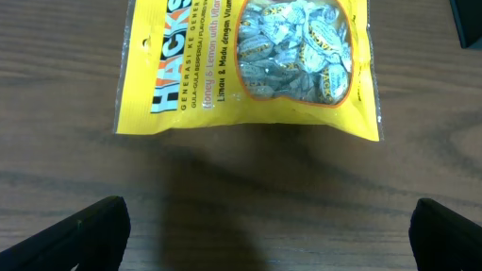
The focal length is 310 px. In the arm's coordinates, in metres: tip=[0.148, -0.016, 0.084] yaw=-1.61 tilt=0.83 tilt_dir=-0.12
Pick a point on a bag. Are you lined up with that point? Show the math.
Bag: at (241, 57)
Going straight down, the gripper lands at: (250, 218)
Error right in the image ≈ -0.011 m
Error up in the image ≈ 0.091 m
Image right, in the arm's axes = (cos(yaw), sin(yaw)) = (cos(-1.61), sin(-1.61)) = (-0.039, -0.999)
Image up, in the arm's axes = (-sin(yaw), cos(yaw)) = (0.999, -0.039)
Move = error right * image right + error up * image up = -0.011 * (-0.039, -0.999) + 0.091 * (0.999, -0.039) = (0.091, 0.007) m
New position = tip + move = (0.148, -0.016) + (0.091, 0.007) = (0.239, -0.009) m
Distance to move = sqrt(0.091^2 + 0.007^2) = 0.091 m
Lined up (within 0.02 m)? 0.091 >= 0.02, so no
